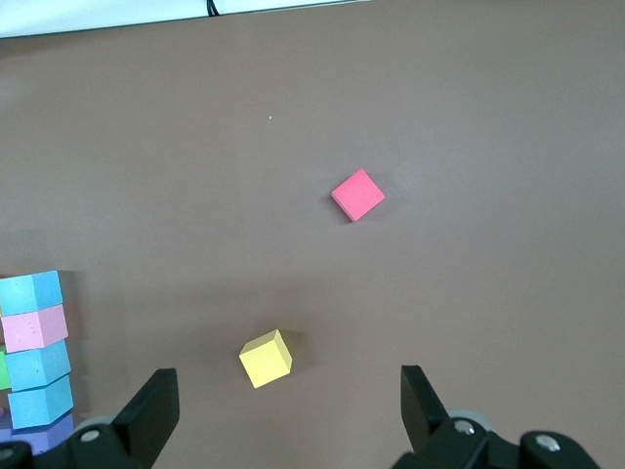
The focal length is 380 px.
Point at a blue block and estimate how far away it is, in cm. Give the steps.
Position in the image: (33, 368)
Edges: (34, 350), (43, 386)
Size in pixels = sqrt((43 - 34)^2 + (386 - 350)^2) = 37 px
Actual size: about 6.1 cm
Depth = focal length * actual size / size in pixels = 380 * 6.1 / 37 = 62.6 cm
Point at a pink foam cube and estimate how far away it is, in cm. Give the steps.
Position in the image: (358, 194)
Edges: (342, 208), (373, 182)
Size in pixels = sqrt((373 - 342)^2 + (208 - 182)^2) = 40 px
Actual size: about 6.2 cm
Depth = focal length * actual size / size in pixels = 380 * 6.2 / 40 = 58.9 cm
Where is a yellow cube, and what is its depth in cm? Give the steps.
Position in the image: (266, 357)
Edges: (245, 368), (287, 349)
Size in pixels = sqrt((287 - 245)^2 + (368 - 349)^2) = 46 px
Actual size: about 7.2 cm
Depth = focal length * actual size / size in pixels = 380 * 7.2 / 46 = 59.5 cm
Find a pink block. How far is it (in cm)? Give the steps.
Position in the image: (29, 331)
Edges: (31, 312), (38, 348)
Size in pixels = sqrt((38 - 31)^2 + (348 - 312)^2) = 37 px
Actual size: about 5.9 cm
Depth = focal length * actual size / size in pixels = 380 * 5.9 / 37 = 60.6 cm
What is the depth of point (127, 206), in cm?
65.5
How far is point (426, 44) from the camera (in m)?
0.629
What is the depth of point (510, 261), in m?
0.637
